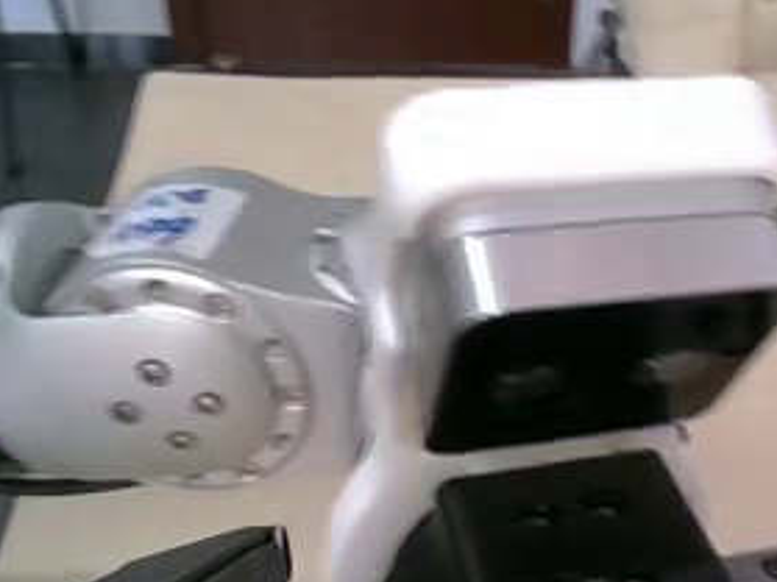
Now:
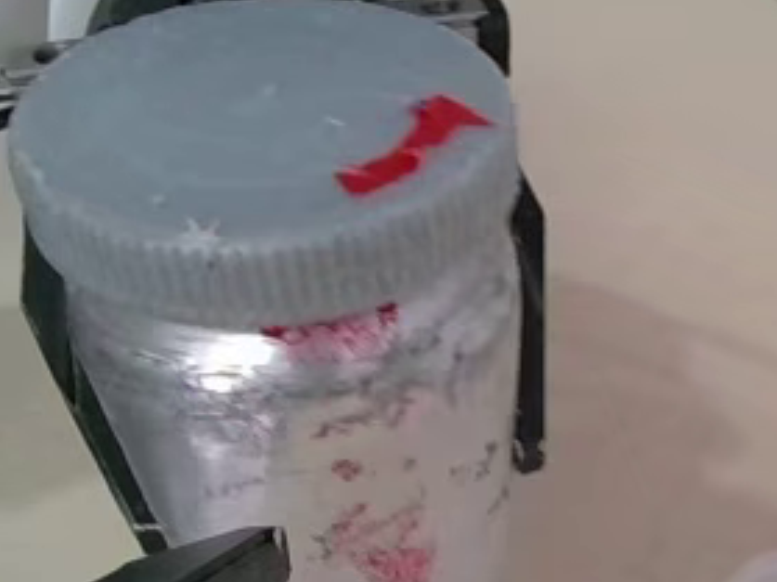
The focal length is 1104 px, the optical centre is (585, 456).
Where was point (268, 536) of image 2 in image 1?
on the gripper
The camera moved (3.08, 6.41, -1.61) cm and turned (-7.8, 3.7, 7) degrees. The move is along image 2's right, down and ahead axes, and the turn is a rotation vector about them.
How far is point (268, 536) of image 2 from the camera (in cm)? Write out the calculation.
Same point in image 1: it moves with the camera, so can't triangulate
Depth ≈ 10.6 cm
